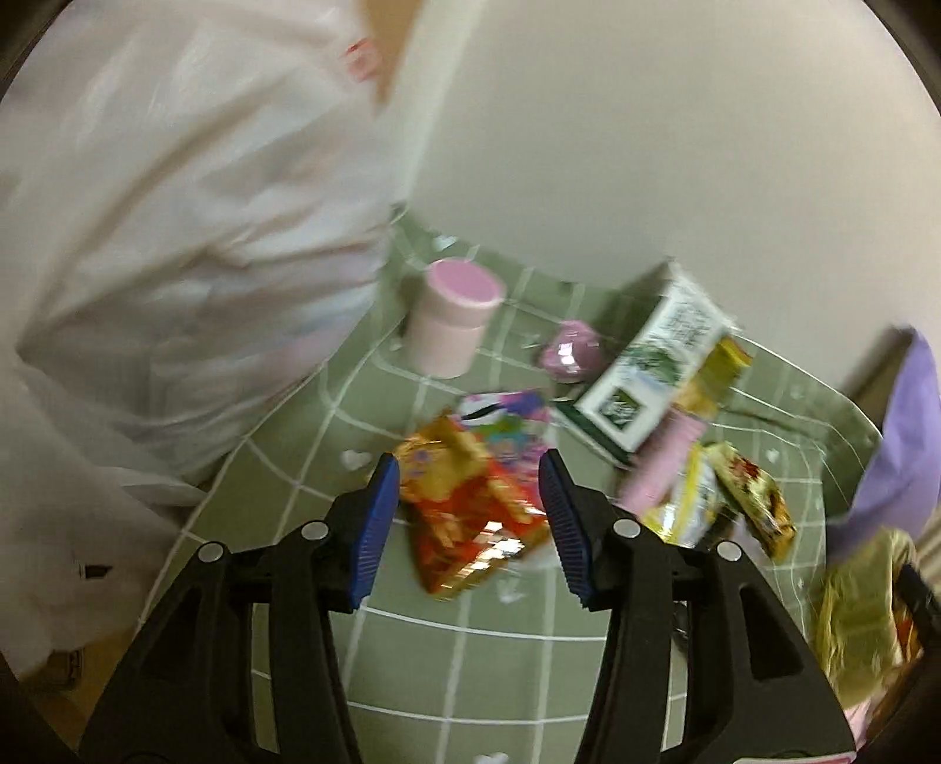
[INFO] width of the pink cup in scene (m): 0.048
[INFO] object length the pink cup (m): 0.084
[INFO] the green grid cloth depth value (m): 0.139
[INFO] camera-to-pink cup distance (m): 0.212
